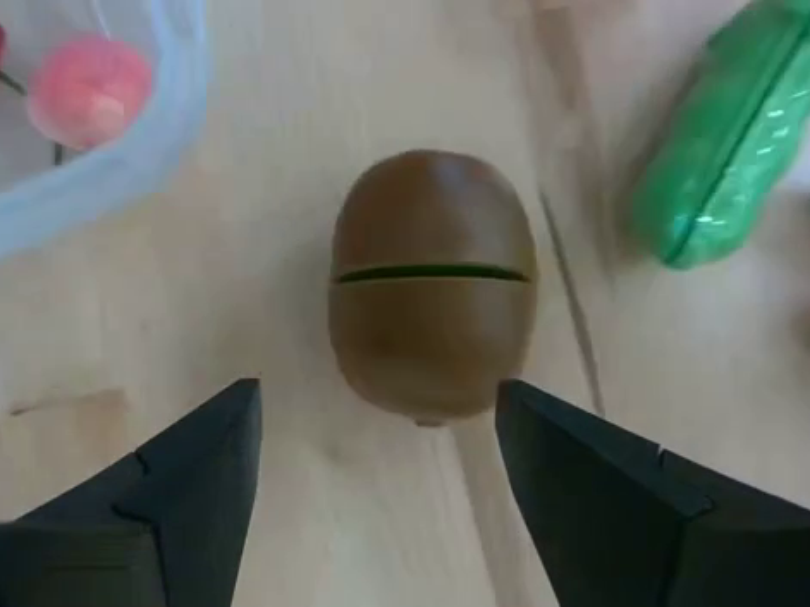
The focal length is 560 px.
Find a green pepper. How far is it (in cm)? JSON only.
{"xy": [774, 69], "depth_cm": 14.4}
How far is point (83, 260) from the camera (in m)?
0.161
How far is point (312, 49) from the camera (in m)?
0.165
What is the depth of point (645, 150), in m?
0.170
